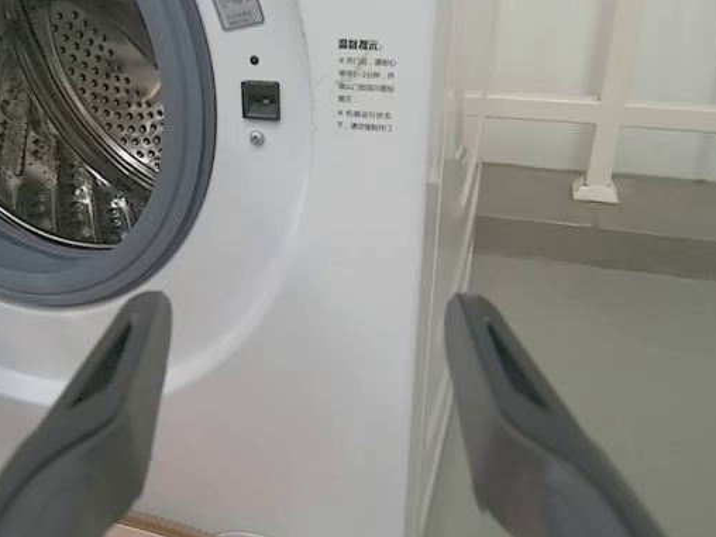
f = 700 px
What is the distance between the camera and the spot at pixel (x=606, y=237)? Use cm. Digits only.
110.3
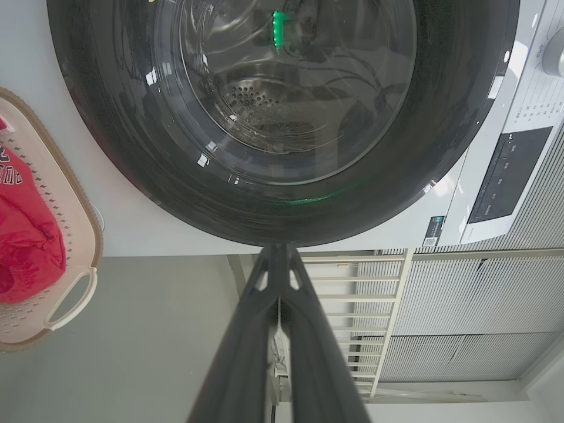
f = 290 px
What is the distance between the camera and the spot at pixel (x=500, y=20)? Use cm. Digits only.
25.9
